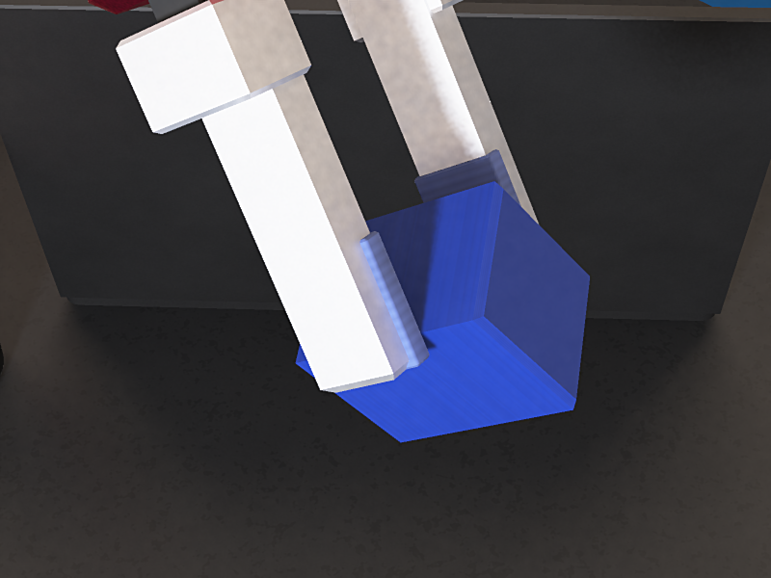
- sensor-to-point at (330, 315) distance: 285 mm
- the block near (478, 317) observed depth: 284 mm
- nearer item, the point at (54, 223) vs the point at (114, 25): the point at (114, 25)
